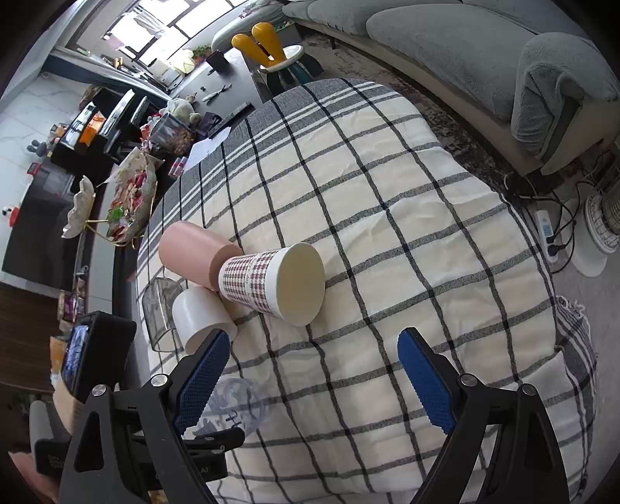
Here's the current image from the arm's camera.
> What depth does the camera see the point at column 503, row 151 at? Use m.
0.445 metres.
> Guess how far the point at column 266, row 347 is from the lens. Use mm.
249 millimetres.
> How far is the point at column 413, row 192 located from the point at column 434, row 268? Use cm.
8.0 centimetres.
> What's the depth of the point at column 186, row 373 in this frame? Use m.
0.075 metres.
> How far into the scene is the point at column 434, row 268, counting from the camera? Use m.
0.196 metres.
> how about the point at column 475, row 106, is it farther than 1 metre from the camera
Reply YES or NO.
NO.
